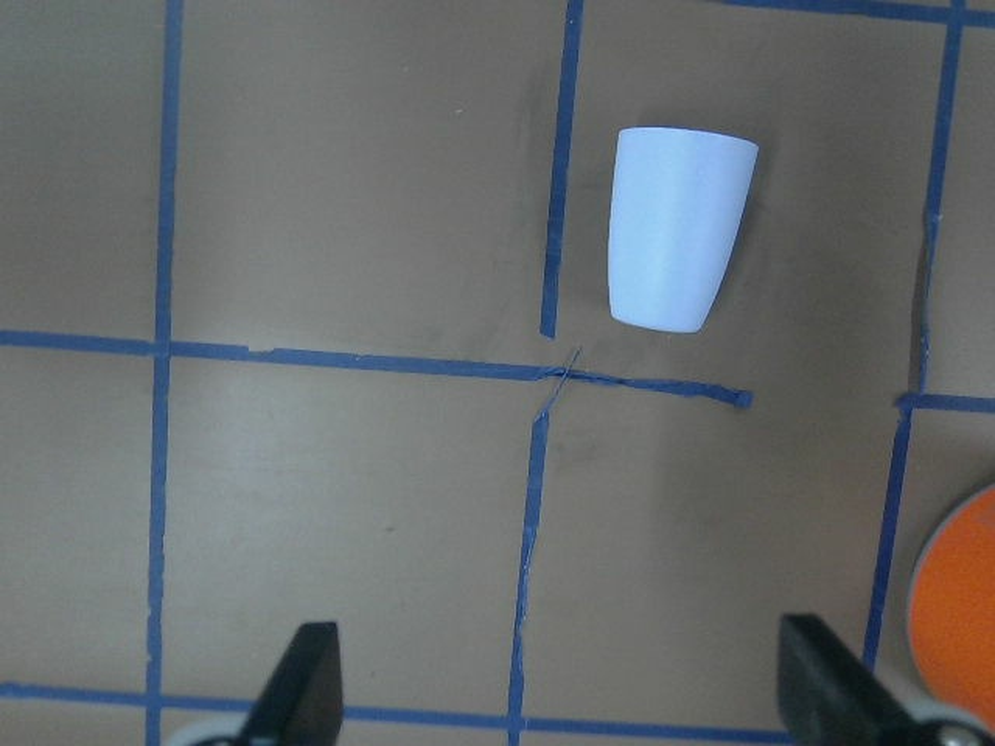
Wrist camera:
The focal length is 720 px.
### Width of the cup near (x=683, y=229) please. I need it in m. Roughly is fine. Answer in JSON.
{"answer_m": 0.07}

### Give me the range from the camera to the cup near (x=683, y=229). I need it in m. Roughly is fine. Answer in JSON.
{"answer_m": 0.40}

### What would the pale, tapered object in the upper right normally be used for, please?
Holding a drink

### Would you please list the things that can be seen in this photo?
There is a white cup, part of a round orange object with a pale rim, strips of blue tape, and two dark gripper fingers.

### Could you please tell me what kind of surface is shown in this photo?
A flat, grey-brown surface with a grid of lines

